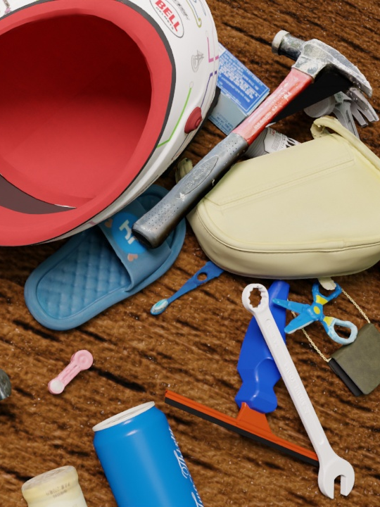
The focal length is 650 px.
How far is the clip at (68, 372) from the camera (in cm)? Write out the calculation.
Edge pixels: (48, 390), (90, 353)
Actual size ≈ 5.9 cm
Size in the image = √((90 - 48)² + (390 - 353)²) = 56 px
Depth = focal length × actual size / size in the image = 650 × 5.9 / 56 = 68.5 cm
